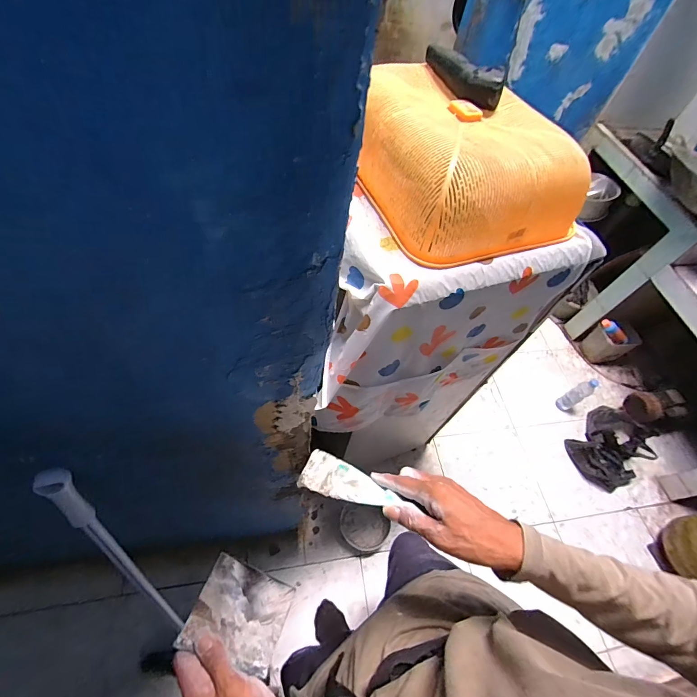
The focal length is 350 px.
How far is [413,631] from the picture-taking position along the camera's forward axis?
0.42m

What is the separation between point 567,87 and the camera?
1677mm

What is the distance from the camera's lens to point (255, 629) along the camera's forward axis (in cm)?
41.4

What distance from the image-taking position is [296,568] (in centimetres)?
124.1

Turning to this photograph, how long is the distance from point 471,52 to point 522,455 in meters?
1.69

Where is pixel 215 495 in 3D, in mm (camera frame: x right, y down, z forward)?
(-464, 512, 1235)

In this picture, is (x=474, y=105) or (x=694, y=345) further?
(x=694, y=345)

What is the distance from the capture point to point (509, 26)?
141.3 centimetres

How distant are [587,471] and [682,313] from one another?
0.73m

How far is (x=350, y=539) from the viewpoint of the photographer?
1272mm

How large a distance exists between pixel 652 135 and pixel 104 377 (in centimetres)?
256.3

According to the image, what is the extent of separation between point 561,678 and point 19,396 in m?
1.40

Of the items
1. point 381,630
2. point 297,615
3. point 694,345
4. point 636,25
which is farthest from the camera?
point 636,25

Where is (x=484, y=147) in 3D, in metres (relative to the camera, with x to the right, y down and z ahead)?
(0.194, -0.285, 0.503)

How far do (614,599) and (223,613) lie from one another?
15.29 inches

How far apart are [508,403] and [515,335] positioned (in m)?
1.06

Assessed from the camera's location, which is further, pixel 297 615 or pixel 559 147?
pixel 297 615

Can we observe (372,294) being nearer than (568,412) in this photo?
Yes

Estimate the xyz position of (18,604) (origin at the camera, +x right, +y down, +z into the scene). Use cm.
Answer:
(-104.2, 80.8, 111.7)

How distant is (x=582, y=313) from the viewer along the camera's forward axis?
6.402 ft

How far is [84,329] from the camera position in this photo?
3.562ft

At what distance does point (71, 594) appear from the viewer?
1.16 m

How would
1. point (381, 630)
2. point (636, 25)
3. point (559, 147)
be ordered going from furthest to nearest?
point (636, 25) > point (559, 147) > point (381, 630)
